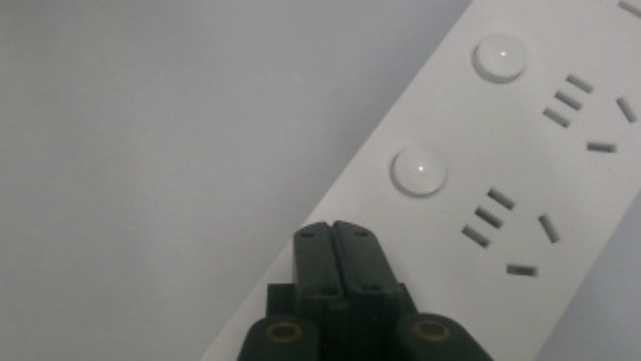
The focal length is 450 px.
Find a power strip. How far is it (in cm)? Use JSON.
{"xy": [492, 178], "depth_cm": 12.2}
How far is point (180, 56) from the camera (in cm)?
16.9
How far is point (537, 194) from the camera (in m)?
0.120
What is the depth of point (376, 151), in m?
0.125
